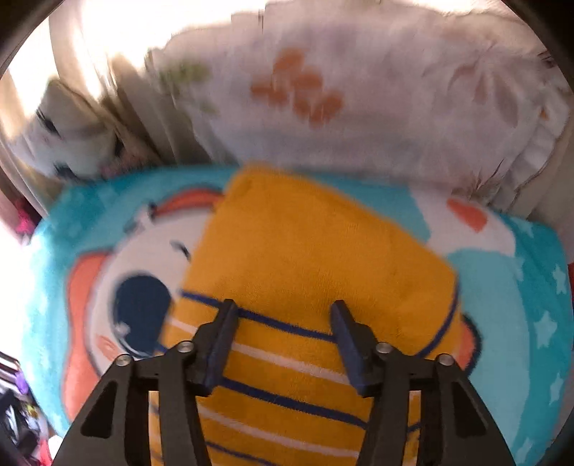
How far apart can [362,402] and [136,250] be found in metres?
0.275

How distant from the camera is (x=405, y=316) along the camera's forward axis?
0.111 m

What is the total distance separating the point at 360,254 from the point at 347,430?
0.109m

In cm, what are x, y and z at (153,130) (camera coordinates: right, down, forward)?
(-21.7, -19.1, 28.3)

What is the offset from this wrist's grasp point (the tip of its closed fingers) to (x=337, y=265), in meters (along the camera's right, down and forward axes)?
(0.032, -0.024, 0.005)

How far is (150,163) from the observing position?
0.337 metres

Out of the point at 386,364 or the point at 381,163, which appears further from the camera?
the point at 381,163

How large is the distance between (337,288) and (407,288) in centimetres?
4.6

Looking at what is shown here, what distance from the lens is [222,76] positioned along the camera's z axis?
15.1 cm

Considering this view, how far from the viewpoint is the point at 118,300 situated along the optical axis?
0.646 feet

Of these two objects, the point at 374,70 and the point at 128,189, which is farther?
the point at 128,189

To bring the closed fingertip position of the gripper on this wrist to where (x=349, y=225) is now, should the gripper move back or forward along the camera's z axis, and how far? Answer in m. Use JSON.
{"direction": "forward", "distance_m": 0.024}

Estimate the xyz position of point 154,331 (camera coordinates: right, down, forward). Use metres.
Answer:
(-0.126, 0.083, 0.176)

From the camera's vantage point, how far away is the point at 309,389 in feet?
0.321

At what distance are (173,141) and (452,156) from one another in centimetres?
38.6

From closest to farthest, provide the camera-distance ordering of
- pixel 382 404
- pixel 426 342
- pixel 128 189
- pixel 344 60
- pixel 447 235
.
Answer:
pixel 382 404 → pixel 426 342 → pixel 344 60 → pixel 447 235 → pixel 128 189

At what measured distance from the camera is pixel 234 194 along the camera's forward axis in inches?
7.05

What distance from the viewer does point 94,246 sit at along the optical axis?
0.248 metres

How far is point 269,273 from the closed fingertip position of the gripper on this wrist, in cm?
2.3

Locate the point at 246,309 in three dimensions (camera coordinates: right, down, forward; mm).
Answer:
(-22, 37, 124)

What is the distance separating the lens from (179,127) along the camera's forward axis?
27.1 cm

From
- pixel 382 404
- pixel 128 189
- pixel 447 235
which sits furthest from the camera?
pixel 128 189

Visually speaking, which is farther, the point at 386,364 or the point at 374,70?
the point at 374,70

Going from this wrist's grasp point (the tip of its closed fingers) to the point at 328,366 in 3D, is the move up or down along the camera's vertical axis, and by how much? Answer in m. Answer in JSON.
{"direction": "down", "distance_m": 0.028}

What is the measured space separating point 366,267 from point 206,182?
227 mm

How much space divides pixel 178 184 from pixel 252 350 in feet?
0.834

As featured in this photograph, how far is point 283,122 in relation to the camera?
18.8cm
